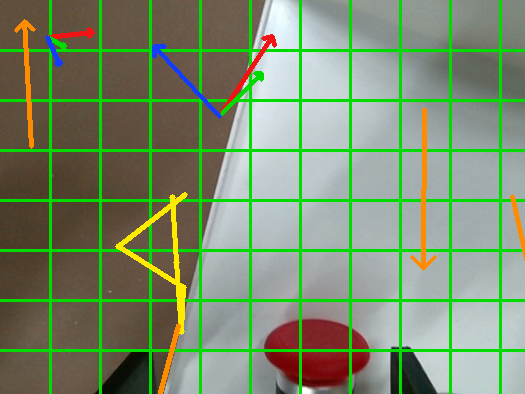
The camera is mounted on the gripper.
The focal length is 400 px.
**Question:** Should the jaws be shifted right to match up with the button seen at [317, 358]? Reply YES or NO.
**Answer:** YES

